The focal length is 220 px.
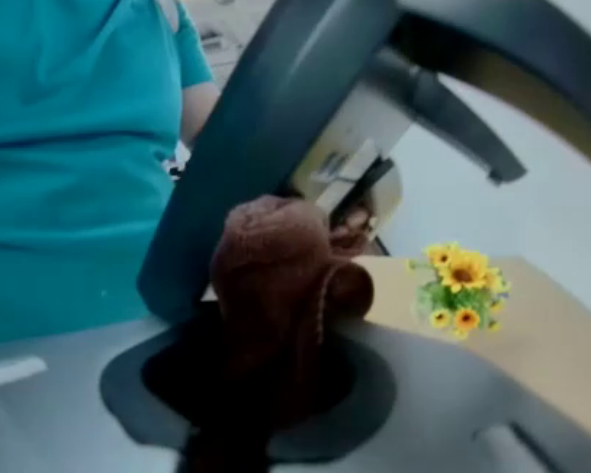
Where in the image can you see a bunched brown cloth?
(278, 270)

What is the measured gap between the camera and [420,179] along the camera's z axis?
1497 mm

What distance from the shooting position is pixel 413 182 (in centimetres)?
160.1

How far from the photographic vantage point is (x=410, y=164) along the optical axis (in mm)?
1620

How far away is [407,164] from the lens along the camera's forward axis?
5.478 feet

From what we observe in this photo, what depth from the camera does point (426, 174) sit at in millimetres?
1410

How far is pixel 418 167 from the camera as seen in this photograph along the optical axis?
4.927 feet
